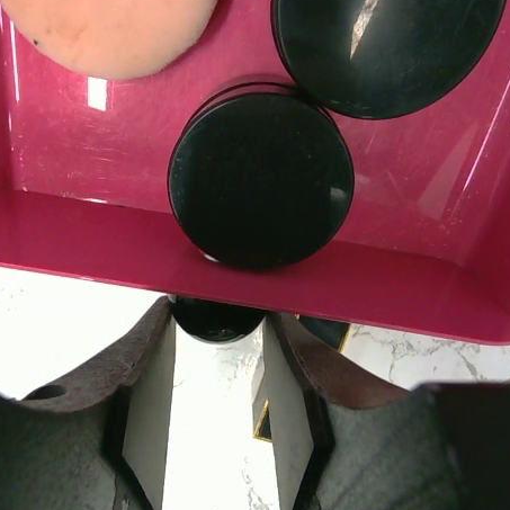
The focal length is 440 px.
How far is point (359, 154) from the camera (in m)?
0.133
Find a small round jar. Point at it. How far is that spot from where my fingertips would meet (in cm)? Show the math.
Where the fingertips would meet: pixel (219, 306), depth ~ 14.9 cm
Small round jar: pixel (261, 177), depth ~ 10.2 cm
Ahead = object depth - fingertip depth = 10.2 - 14.9 = -4.7 cm
Right of the fingertips ~ 1.0 cm
Down from the fingertips ~ -3.6 cm
Total distance = sqrt(ahead**2 + right**2 + down**2) = sqrt((-4.7)**2 + 1.0**2 + (-3.6)**2) = 6.0 cm
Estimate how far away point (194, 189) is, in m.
0.104
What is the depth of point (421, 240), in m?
0.143
